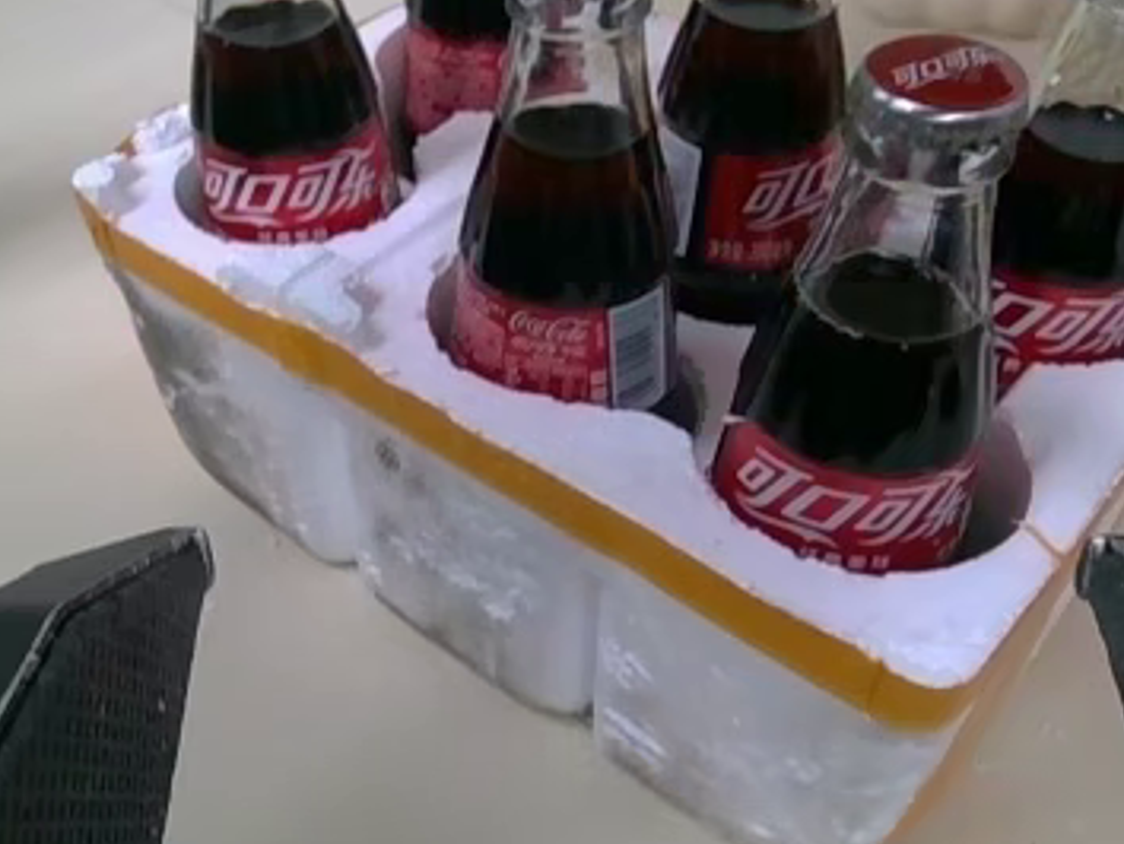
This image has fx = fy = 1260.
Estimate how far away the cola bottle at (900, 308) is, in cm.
21.5
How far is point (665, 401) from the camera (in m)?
0.29
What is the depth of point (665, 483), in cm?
24.2
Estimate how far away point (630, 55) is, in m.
0.23
